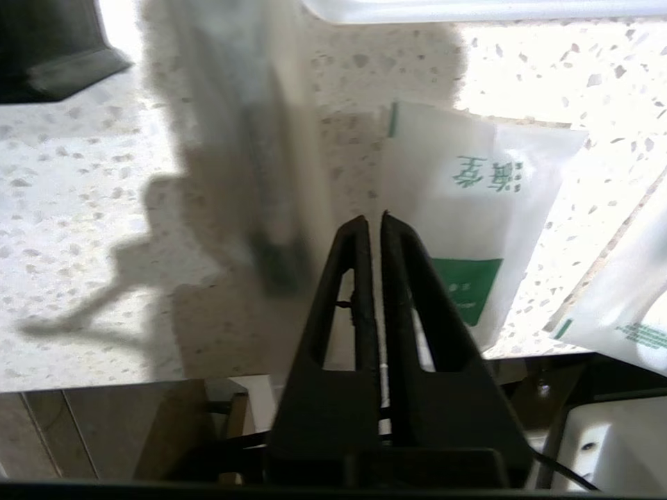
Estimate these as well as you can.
What distance is the green label at 474,283 from the camera at? Answer in a sentence.
Answer: The image puts the green label at 474,283 at a depth of 151mm.
the depth at the surface at 474,254? Answer in a sentence.
Answer: The distance from the camera to the surface at 474,254 is 146mm.
dist the green label at 474,283 to the surface at 267,210? Answer in a sentence.
Answer: The straight-line distance between the green label at 474,283 and the surface at 267,210 is 74mm.
Is the surface at 630,44 nearer the camera than the surface at 513,344 is? (Y/N)
Answer: Y.
Estimate how far from the lens the surface at 267,210 is. Answer in a sentence.
Answer: Seen from the camera, the surface at 267,210 lies at a depth of 152mm.
